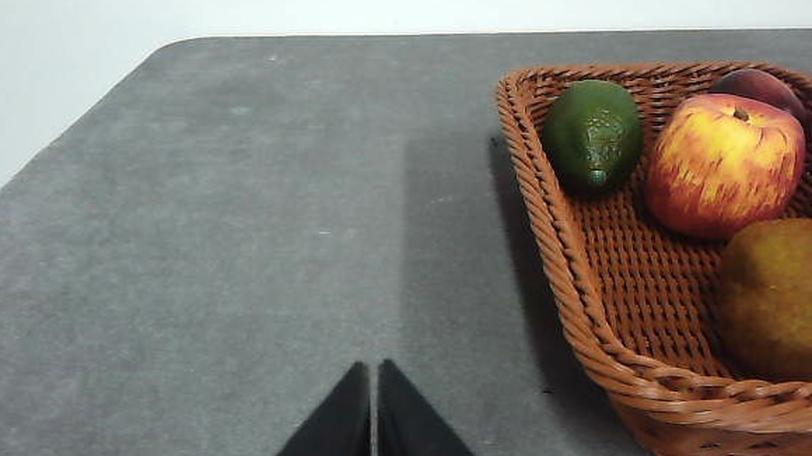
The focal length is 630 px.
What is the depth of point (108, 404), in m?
0.27
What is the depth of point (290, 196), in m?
0.41
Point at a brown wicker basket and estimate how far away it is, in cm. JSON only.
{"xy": [633, 286], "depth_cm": 31.0}
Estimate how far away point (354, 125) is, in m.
0.51
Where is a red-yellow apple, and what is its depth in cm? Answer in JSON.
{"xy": [725, 157], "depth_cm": 30.0}
